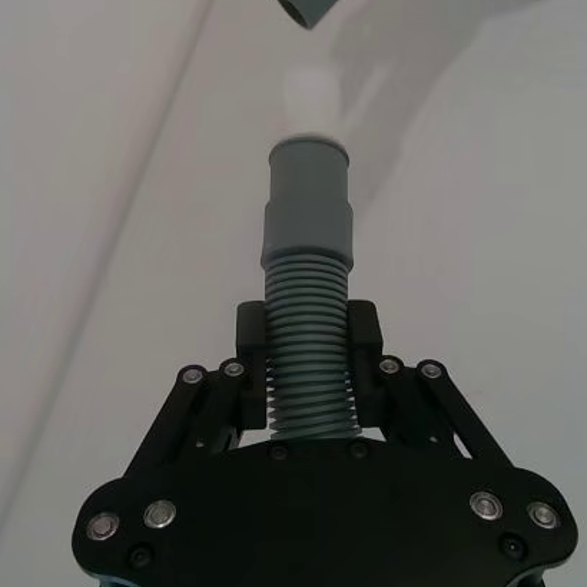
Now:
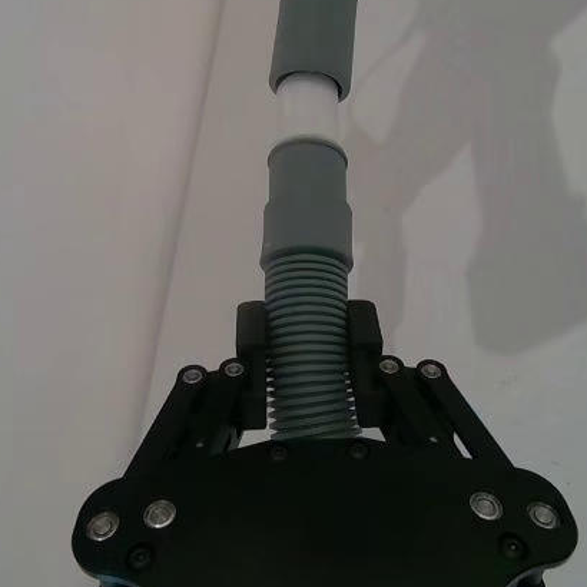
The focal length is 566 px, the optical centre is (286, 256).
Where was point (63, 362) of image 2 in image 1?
out of view
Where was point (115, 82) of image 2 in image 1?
out of view
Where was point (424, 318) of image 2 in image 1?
[392, 313]
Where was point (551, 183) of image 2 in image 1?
[561, 212]
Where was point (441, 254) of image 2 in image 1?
[427, 251]
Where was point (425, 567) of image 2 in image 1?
on the gripper
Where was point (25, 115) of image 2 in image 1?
out of view
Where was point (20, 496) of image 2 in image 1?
out of view
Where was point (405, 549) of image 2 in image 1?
on the gripper
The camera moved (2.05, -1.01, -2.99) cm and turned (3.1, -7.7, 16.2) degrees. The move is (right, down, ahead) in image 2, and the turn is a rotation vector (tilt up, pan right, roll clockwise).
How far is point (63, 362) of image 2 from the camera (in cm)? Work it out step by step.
Match in image 1: out of view, so can't triangulate
Estimated depth ≈ 41.8 cm
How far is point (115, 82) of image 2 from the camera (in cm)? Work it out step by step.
Match in image 1: out of view, so can't triangulate
Estimated depth ≈ 49.6 cm
